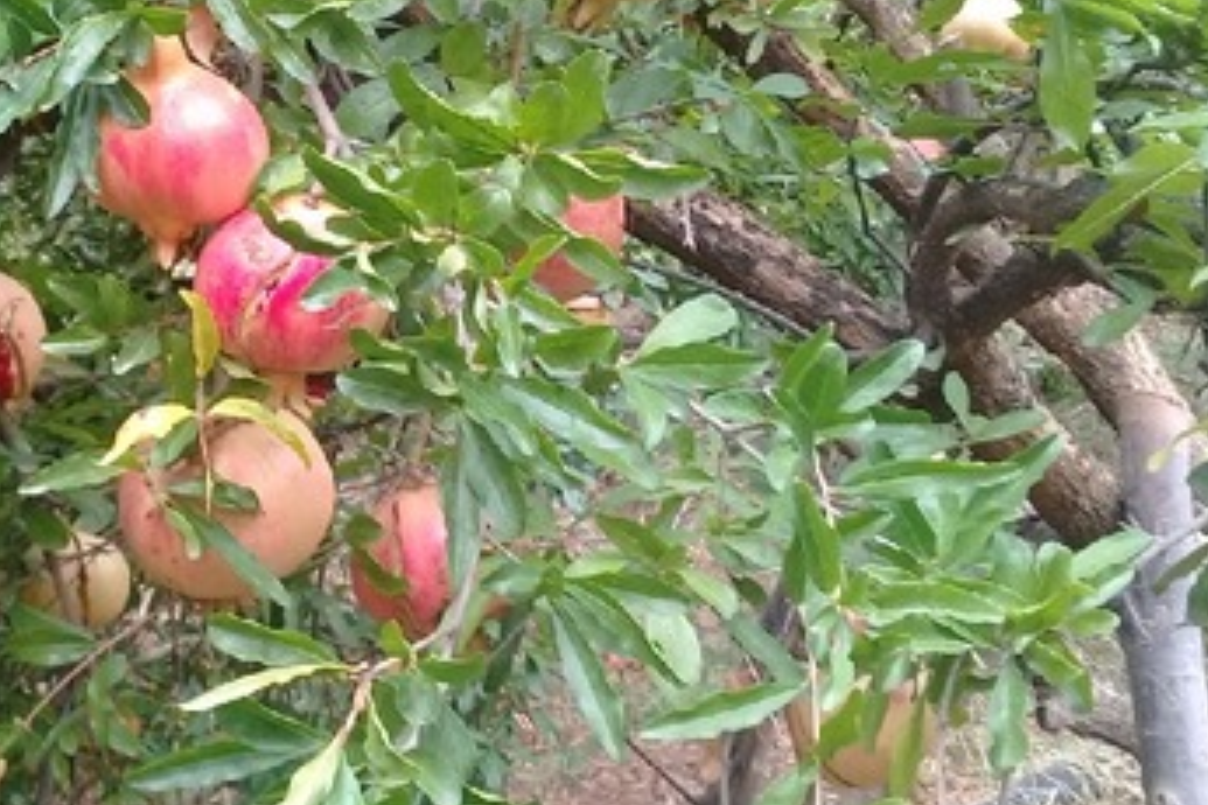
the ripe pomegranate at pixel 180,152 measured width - 2.9 inches.
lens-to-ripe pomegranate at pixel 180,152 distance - 46.8 inches.
